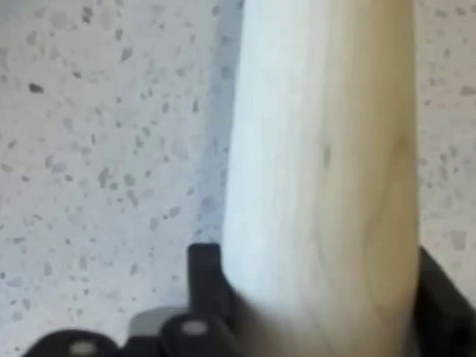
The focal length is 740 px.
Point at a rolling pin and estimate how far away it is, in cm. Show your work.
Pixel: (322, 207)
Endpoints: (229, 156), (415, 156)
Size in pixels = 415 - 229 = 186 px
Actual size ≈ 3.8 cm
Distance from the camera = focal length × actual size / size in pixels = 740 × 3.8 / 186 = 15.1 cm
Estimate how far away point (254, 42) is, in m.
0.161
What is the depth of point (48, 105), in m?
0.198
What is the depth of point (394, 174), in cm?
15.0
